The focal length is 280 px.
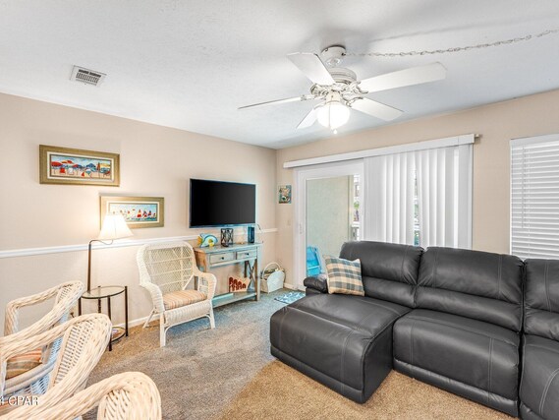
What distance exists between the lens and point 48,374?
1.45m

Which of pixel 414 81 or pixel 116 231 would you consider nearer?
pixel 414 81

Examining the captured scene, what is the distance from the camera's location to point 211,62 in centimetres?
196

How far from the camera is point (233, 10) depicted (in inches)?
56.7

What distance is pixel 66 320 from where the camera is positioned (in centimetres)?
151

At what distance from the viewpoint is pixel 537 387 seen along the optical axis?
63.1 inches

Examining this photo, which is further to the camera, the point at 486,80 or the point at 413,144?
the point at 413,144

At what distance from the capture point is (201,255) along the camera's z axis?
11.7ft

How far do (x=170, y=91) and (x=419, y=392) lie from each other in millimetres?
3179

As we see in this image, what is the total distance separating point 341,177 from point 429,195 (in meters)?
1.29

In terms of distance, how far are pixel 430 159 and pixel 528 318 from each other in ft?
5.72

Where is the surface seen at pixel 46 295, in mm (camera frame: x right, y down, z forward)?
(-1375, 506, 1649)

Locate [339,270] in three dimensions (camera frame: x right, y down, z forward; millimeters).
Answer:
(638, 632, 2896)

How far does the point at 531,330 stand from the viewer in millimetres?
2044

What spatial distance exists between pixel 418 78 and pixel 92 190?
10.5 feet

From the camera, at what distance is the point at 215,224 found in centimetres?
389

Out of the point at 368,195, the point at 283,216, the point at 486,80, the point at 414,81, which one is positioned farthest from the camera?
the point at 283,216

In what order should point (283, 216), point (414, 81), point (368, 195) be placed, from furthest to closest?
point (283, 216) > point (368, 195) > point (414, 81)

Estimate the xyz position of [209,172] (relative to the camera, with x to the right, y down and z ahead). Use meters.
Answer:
(-1.00, -0.54, 3.98)

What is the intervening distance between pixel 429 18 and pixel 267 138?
9.12 ft

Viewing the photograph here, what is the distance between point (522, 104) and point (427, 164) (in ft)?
3.11

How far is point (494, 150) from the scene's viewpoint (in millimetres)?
2750

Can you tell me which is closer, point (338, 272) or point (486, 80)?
point (486, 80)
